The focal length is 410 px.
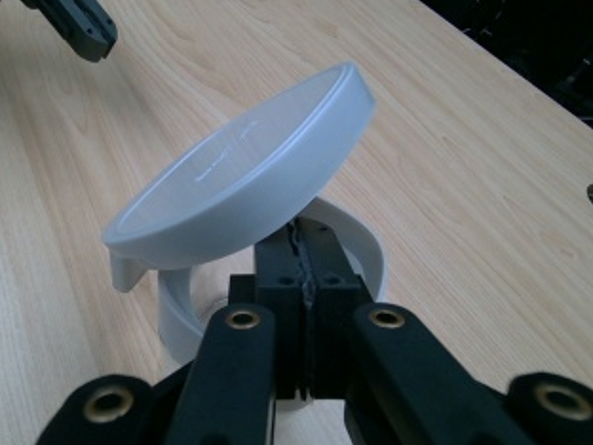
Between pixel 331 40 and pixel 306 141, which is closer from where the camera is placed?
pixel 306 141

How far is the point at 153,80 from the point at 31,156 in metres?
0.127

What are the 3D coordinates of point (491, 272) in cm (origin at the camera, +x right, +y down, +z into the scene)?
(13.4, 3.5, 30.1)

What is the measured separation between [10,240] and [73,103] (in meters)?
0.135

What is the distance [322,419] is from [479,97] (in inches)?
14.23

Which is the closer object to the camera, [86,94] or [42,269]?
[42,269]

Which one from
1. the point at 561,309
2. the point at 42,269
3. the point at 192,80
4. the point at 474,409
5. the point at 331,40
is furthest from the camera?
the point at 331,40

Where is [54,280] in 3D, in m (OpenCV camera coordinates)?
(-0.138, 0.033, 0.221)

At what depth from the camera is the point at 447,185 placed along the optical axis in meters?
0.346

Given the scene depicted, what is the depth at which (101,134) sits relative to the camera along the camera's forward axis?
299 mm

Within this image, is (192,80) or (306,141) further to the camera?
(192,80)

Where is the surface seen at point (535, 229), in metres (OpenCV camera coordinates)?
(0.183, 0.005, 0.338)

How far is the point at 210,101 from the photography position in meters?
0.347

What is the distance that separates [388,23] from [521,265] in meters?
0.327

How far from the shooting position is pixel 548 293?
302 mm

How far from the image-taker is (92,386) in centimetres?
5.7

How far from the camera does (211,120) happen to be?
0.332 m

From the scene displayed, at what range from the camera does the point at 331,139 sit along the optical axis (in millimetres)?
91

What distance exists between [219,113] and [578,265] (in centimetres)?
29.9

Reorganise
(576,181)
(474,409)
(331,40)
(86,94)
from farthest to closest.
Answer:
(331,40)
(576,181)
(86,94)
(474,409)

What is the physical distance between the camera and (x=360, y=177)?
328mm

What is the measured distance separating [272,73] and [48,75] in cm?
19.6

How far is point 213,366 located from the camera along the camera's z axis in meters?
0.060
